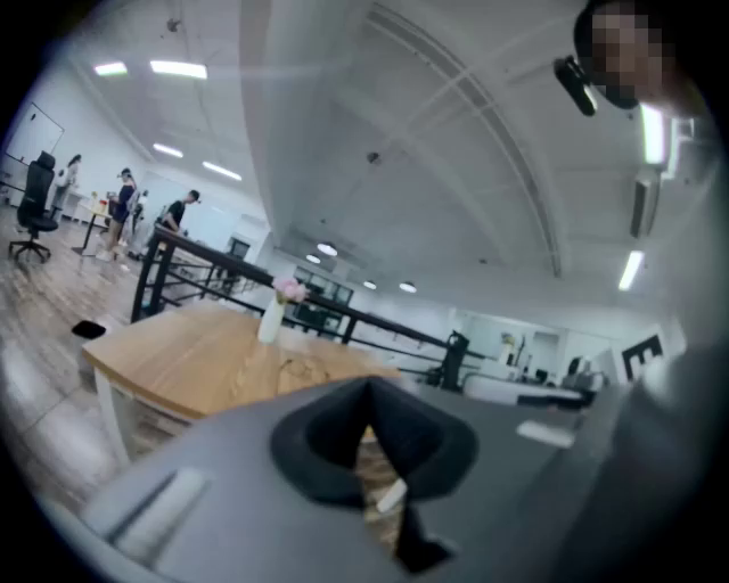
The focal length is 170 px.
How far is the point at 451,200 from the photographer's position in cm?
281.2

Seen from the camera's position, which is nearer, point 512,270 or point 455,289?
point 512,270

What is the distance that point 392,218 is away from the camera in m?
3.861

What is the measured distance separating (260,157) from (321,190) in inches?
88.04

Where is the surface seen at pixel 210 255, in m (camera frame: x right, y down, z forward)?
(-0.944, -0.217, 0.813)

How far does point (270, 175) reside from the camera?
189.2cm

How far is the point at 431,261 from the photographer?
511.1 centimetres

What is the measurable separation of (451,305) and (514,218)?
3867mm

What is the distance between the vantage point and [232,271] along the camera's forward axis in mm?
894

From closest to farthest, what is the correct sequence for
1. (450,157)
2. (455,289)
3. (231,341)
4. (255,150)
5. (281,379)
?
(281,379) → (231,341) → (255,150) → (450,157) → (455,289)

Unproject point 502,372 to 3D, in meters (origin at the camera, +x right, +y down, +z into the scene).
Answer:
(1.526, 0.915, 1.516)

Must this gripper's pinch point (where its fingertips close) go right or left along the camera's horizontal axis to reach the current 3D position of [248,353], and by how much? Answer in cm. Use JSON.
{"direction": "left", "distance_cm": 40.8}

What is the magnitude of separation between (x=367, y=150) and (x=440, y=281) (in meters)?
4.530

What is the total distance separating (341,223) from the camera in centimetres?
464.4

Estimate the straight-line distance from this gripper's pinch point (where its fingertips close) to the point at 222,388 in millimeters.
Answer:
412

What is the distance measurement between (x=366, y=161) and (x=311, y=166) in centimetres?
116.7

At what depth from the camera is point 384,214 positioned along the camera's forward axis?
3.836 metres

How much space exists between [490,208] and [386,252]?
3292 mm

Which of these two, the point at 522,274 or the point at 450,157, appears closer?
the point at 450,157

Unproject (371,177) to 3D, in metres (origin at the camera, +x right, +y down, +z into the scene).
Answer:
(0.100, -2.160, 2.877)

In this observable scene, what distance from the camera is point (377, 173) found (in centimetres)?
276.4

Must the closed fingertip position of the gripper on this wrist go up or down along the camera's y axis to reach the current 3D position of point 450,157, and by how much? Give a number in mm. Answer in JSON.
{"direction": "up", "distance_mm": 2112}

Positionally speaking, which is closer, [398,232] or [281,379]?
[281,379]

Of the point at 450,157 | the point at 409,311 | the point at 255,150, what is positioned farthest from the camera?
the point at 409,311

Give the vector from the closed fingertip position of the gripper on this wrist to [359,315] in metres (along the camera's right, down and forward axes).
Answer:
(-0.064, 0.138, 1.214)

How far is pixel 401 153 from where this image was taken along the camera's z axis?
7.350 ft

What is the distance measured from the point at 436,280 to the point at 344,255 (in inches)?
137.16
